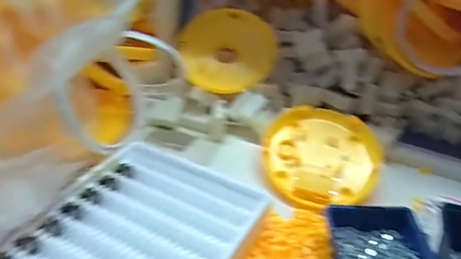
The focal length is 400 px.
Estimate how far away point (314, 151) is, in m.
0.63
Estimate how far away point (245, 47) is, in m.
0.73
